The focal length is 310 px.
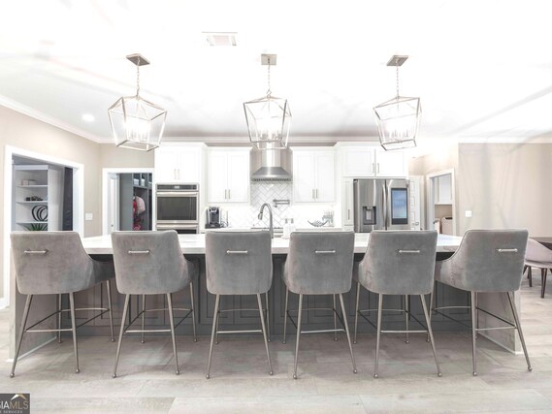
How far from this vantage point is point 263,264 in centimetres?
198

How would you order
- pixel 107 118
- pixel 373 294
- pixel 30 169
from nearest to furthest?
pixel 373 294 → pixel 107 118 → pixel 30 169

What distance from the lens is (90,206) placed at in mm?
5193

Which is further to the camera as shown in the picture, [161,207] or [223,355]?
[161,207]

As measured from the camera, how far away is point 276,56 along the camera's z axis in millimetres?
2623

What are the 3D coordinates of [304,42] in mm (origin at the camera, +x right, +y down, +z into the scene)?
(219, -1276, 2419)

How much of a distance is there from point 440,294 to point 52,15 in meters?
3.56

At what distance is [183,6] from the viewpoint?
6.58ft

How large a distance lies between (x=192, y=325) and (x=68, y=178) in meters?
3.91

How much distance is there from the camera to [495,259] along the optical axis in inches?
77.3

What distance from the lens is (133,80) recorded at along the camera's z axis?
123 inches

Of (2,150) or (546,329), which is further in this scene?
(2,150)

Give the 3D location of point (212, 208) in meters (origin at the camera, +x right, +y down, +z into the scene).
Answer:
(-1.02, 0.03, 5.06)

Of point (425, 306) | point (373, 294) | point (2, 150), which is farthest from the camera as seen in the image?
point (2, 150)

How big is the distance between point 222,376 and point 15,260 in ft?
5.01

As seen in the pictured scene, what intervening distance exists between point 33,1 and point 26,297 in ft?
6.53

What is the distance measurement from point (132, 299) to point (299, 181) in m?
3.14

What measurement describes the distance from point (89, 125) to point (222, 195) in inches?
86.4

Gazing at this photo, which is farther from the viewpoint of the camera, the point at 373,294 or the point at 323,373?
the point at 373,294

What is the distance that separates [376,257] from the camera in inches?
77.6

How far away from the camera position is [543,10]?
6.64ft

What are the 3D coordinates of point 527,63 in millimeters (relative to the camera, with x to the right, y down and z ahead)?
(2224, -1269, 2748)

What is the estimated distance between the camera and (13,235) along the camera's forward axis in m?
1.98
